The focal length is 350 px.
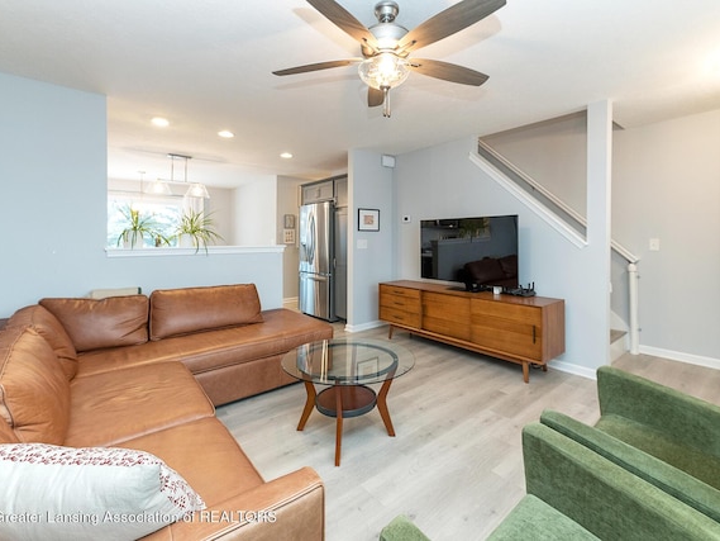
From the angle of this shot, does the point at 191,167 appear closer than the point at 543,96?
No

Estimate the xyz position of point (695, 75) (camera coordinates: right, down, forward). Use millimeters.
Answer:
(2442, -1419, 2572)

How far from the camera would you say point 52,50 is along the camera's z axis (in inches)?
88.2

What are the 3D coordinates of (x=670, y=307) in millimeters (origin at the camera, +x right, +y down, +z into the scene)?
(3134, 372, 3568)

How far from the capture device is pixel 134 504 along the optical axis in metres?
0.73

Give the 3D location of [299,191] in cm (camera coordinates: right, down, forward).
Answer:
(-118, -152, 682)

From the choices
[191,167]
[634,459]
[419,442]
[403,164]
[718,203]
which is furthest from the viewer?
[191,167]

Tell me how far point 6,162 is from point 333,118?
2602 millimetres

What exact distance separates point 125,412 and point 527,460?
1675 mm

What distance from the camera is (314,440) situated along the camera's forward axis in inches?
84.2

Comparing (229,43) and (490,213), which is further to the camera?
(490,213)

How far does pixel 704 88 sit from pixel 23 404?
4553mm

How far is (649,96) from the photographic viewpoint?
9.66ft

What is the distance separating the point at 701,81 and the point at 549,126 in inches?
60.3

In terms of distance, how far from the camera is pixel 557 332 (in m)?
3.15

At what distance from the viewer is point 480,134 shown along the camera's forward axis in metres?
4.00

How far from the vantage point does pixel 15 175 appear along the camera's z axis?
261 cm

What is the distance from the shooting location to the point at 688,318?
3.45 meters

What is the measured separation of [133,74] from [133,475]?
2.89m

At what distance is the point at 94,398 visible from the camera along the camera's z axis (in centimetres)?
174

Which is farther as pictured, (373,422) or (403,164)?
(403,164)

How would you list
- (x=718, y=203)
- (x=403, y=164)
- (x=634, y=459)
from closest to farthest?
(x=634, y=459) < (x=718, y=203) < (x=403, y=164)

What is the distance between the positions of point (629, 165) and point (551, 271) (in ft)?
5.10
